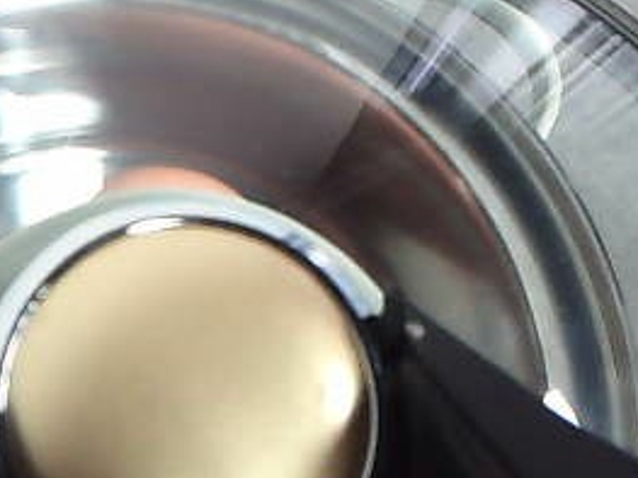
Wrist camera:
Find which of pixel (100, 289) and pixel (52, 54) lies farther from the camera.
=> pixel (52, 54)
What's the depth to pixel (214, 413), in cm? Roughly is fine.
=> 11
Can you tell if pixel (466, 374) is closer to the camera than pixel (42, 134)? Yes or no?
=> Yes
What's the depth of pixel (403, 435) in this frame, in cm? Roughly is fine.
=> 12
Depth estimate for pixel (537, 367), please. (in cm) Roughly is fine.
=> 19
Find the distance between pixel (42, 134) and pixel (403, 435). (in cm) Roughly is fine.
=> 10
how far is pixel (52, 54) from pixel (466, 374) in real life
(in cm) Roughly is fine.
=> 11
